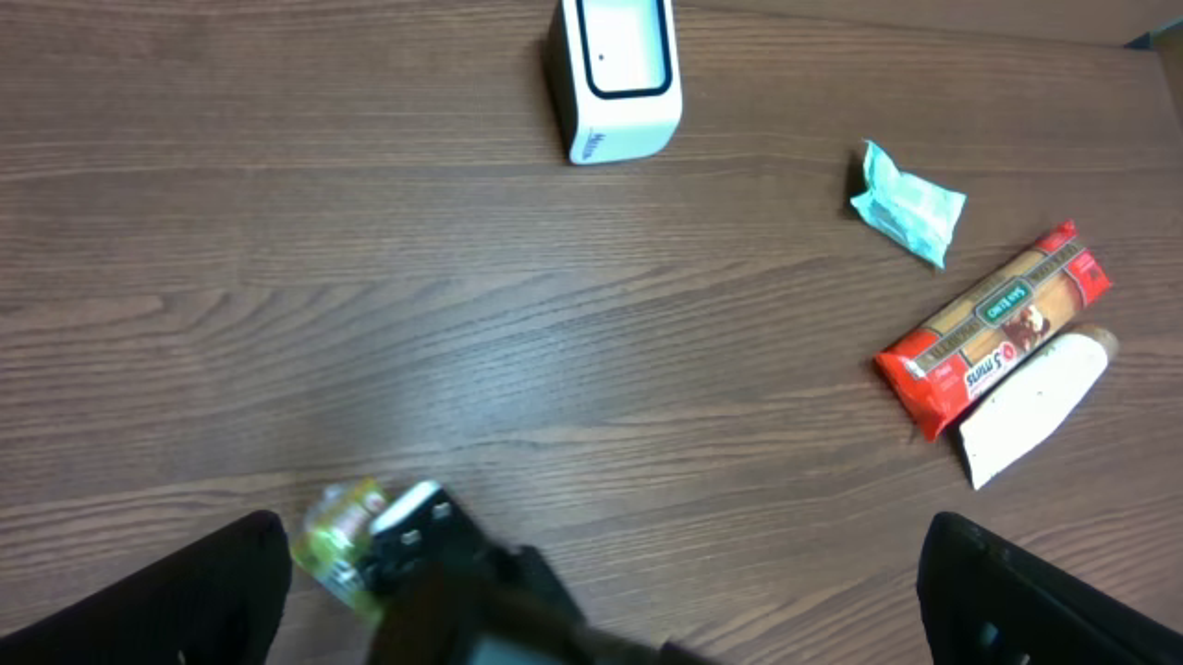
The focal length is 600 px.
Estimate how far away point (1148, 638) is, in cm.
6.1
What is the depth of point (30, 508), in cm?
35.0
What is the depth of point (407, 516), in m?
0.30
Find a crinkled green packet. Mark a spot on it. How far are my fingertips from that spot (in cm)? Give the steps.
Where the fingertips would meet: pixel (588, 546), depth ~ 9.5 cm
Crinkled green packet: pixel (906, 205), depth ~ 56.8 cm
Forward = object depth - fingertip depth = 56.8 - 9.5 = 47.3 cm
Right of the fingertips ~ 29.8 cm
Down from the fingertips ~ -15.6 cm
Distance = sqrt(forward**2 + right**2 + down**2) = sqrt(47.3**2 + 29.8**2 + (-15.6)**2) = 58.0 cm
